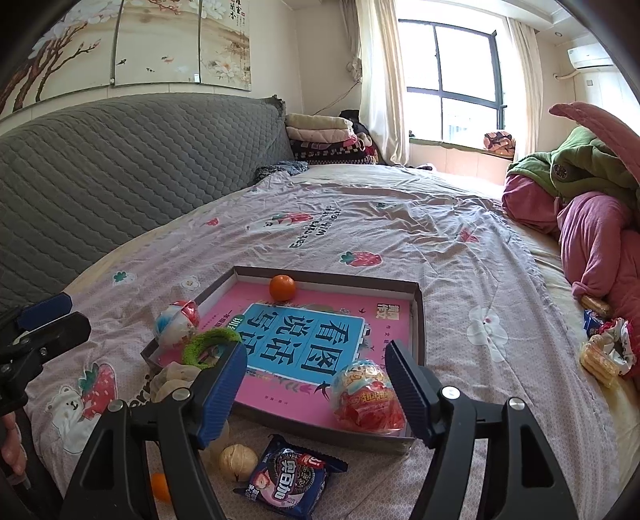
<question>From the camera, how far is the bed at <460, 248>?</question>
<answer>44.8 centimetres.</answer>
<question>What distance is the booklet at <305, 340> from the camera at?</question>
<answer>28.5 centimetres.</answer>
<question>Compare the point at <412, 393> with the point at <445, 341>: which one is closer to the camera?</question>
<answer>The point at <412, 393>.</answer>
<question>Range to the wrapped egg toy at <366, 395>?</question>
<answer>16.1 centimetres.</answer>
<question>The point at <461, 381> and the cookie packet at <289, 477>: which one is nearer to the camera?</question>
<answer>The cookie packet at <289, 477>.</answer>
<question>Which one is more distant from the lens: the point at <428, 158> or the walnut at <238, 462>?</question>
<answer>The point at <428, 158>.</answer>
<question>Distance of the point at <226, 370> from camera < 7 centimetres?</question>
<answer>No.</answer>
